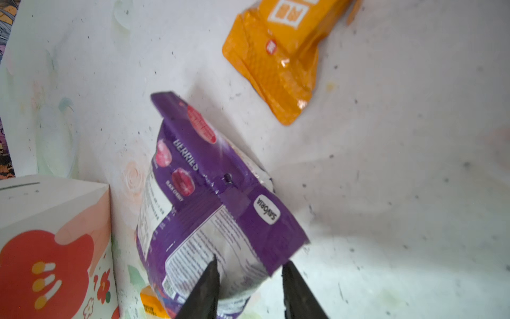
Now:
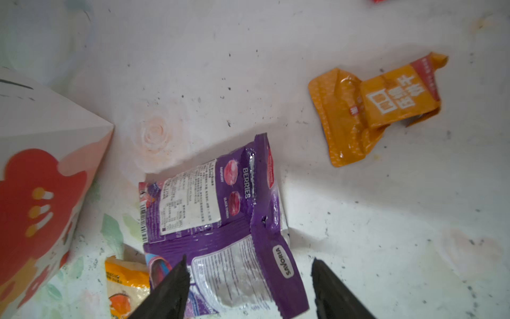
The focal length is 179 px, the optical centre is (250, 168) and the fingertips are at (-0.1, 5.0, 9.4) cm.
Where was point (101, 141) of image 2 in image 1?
[99, 202]
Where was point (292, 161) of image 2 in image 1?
[242, 144]
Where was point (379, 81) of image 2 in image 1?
out of view
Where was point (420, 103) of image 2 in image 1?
out of view
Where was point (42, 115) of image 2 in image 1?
[40, 201]
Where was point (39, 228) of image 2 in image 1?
[49, 298]
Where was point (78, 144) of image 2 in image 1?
[73, 213]
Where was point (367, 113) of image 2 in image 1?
[279, 39]
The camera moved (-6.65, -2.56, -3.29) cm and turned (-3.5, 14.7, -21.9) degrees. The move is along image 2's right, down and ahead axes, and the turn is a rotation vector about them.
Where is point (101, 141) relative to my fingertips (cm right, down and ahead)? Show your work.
Same point in image 1: (99, 202)
Lens distortion: small
Corrected for the turn = (99, 202) rotated by (3.5, -14.7, 21.9) degrees = (-4, 112)
Shift in x = -4 - 101 = -105 px
Pixels from centre = -4 - 250 = -254 px
Depth = (focal length · move right - pixels from centre · move ahead) / shift = (179 · (-6.65) - (-254) · (-3.29)) / (-105) = (-1190.35 - 835.66) / (-105) = -2026.01 / (-105) = 19.3 cm
Right of the camera = (x - centre x) · depth / focal length = (101 - 250) · 19.3 / 179 = -16.1 cm
Down from the camera = (y - centre y) · depth / focal length = (141 - 168) · 19.3 / 179 = -2.9 cm
From the fingertips = (right, down, depth) - fingertips = (-16.1, -2.9, 19.3) - (-0.1, 5.0, 9.4) = (-16.0, -7.9, 9.9) cm
Between the fingers? no
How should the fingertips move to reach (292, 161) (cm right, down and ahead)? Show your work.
Same point in image 1: (242, 144)
Lens distortion: small
Corrected for the turn = (242, 144) rotated by (3.5, -14.7, 21.9) degrees = (208, 122)
Shift in x = 208 - 292 = -84 px
Pixels from centre = 208 - 250 = -42 px
Depth = (focal length · move right - pixels from centre · move ahead) / shift = (179 · (-6.65) - (-42) · (-3.29)) / (-84) = (-1190.35 - 138.18) / (-84) = -1328.53 / (-84) = 15.8 cm
Right of the camera = (x - centre x) · depth / focal length = (292 - 250) · 15.8 / 179 = 3.7 cm
Down from the camera = (y - centre y) · depth / focal length = (161 - 168) · 15.8 / 179 = -0.6 cm
From the fingertips = (right, down, depth) - fingertips = (3.7, -0.6, 15.8) - (-0.1, 5.0, 9.4) = (3.8, -5.6, 6.4) cm
Between the fingers? no
